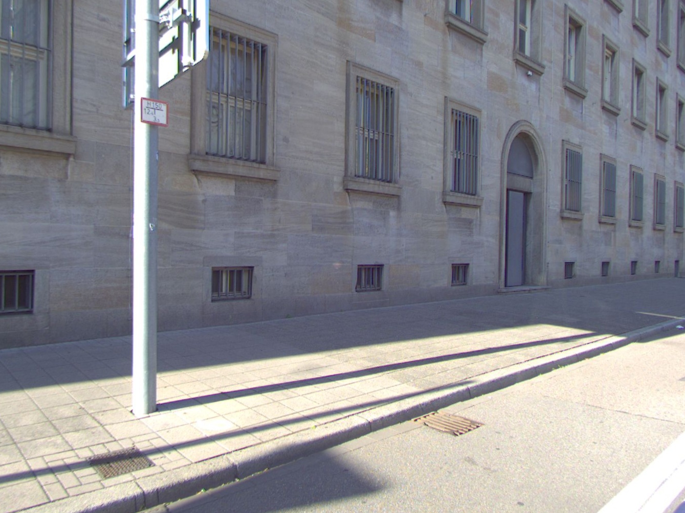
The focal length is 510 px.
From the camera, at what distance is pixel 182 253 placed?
24.2 feet

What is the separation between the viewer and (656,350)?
821 cm

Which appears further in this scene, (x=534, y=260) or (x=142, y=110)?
(x=534, y=260)

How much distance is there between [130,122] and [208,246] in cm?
208

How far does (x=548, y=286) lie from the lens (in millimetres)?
15937

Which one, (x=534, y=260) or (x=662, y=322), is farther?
(x=534, y=260)

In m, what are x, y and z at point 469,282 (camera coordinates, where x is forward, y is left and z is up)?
(13.18, -3.15, -0.63)

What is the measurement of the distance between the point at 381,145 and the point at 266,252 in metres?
3.95

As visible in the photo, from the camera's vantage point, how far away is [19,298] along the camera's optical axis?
5941 mm

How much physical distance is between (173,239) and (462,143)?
8.03m

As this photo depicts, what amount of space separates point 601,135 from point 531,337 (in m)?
13.9

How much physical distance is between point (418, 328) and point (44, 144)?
232 inches

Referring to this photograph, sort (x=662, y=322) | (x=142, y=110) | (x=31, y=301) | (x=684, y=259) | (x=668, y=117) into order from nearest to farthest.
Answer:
1. (x=142, y=110)
2. (x=31, y=301)
3. (x=662, y=322)
4. (x=668, y=117)
5. (x=684, y=259)

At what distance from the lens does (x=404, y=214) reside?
441 inches

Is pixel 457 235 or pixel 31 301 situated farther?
pixel 457 235

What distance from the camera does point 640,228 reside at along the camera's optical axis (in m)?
22.6

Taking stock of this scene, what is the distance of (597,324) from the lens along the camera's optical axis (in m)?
9.90

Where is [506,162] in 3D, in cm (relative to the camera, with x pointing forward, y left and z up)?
(1419, -438, 246)

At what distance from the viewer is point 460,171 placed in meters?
13.5

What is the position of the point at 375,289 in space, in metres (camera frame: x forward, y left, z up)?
(10.50, -0.65, -0.65)

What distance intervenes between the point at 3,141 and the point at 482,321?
792 cm

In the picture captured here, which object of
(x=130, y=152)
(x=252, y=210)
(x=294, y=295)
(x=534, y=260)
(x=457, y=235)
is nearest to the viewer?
(x=130, y=152)

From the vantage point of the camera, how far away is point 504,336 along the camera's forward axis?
321 inches
